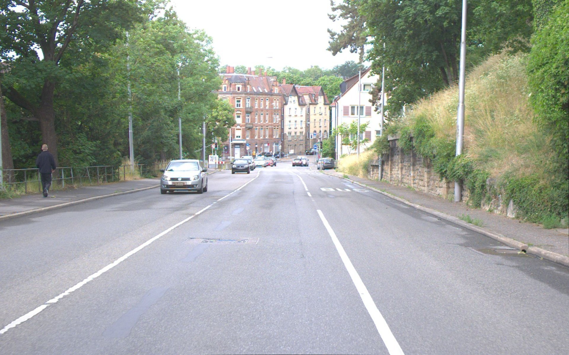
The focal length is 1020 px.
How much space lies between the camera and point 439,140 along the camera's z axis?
38.3m

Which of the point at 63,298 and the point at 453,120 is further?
the point at 453,120

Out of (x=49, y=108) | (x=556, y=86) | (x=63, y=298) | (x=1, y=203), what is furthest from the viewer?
(x=49, y=108)

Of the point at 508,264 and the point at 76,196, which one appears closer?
the point at 508,264

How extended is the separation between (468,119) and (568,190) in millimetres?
11356

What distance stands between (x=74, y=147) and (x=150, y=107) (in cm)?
2113

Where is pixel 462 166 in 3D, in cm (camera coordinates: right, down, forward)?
(574, -25, 3245)

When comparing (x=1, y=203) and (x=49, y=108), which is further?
(x=49, y=108)

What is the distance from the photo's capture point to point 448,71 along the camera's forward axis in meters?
61.5

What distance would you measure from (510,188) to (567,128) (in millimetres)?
5626

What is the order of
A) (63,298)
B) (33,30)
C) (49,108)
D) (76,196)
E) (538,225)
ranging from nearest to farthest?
(63,298) → (538,225) → (76,196) → (33,30) → (49,108)

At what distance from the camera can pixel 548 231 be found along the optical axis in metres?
20.4

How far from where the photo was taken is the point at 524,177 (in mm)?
24972

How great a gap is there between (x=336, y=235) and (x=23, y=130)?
84.7ft

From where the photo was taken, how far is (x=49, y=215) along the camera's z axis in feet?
86.4

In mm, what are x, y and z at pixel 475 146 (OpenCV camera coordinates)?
(6490, -923, 34244)

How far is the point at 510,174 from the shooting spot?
25963 millimetres

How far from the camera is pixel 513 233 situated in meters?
20.2

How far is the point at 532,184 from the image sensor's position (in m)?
23.9

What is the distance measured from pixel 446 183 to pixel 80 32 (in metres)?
16.2

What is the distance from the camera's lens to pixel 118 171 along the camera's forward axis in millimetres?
53899

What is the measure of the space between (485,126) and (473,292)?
24469 mm

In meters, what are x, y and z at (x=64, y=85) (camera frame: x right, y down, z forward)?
(-9.37, -3.81, 43.64)
